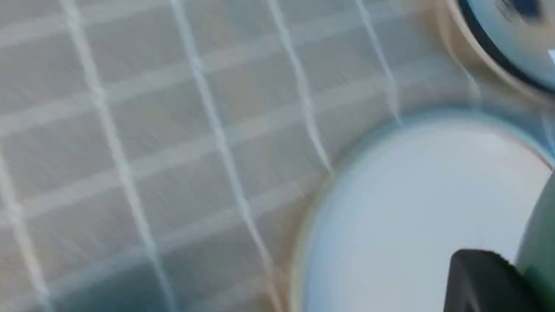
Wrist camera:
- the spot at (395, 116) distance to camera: 33.9 centimetres
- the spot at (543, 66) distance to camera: 37.4 centimetres
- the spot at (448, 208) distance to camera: 34.7 centimetres
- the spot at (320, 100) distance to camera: 32.6 centimetres
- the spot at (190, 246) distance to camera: 29.8 centimetres
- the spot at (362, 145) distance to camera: 33.0 centimetres
